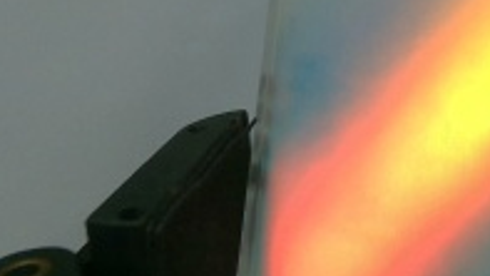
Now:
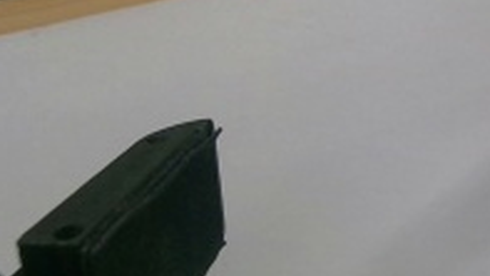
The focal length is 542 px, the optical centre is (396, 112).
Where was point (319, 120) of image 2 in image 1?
[139, 2]
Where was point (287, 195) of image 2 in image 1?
[114, 108]
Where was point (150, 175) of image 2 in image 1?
on the gripper
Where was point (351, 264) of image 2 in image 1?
hidden
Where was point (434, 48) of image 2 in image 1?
out of view
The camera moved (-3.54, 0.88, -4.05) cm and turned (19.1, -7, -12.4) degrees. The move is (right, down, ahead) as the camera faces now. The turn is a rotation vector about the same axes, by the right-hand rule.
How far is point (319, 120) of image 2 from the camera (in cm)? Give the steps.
Same point in image 1: (139, 2)
Lens distortion: small
Corrected for the turn = (139, 2) rotated by (-19.1, 7, 12.4) degrees = (230, 142)
Disparity in x = 230 - 319 = -89 px
Pixels from centre = 230 - 396 = -166 px
Depth = (focal length × move right - pixels from centre × move ahead) / disparity = (542 × (-3.54) - (-166) × (-4.05)) / (-89) = (-1918.68 - 672.3) / (-89) = -2590.98 / (-89) = 29.1 cm
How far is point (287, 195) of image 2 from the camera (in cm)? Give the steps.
Same point in image 1: (114, 108)
Lens distortion: small
Corrected for the turn = (114, 108) rotated by (-19.1, 7, 12.4) degrees = (173, 235)
Disparity in x = 173 - 287 = -114 px
Pixels from centre = 173 - 396 = -223 px
Depth = (focal length × move right - pixels from centre × move ahead) / disparity = (542 × (-3.54) - (-223) × (-4.05)) / (-114) = (-1918.68 - 903.15) / (-114) = -2821.83 / (-114) = 24.8 cm
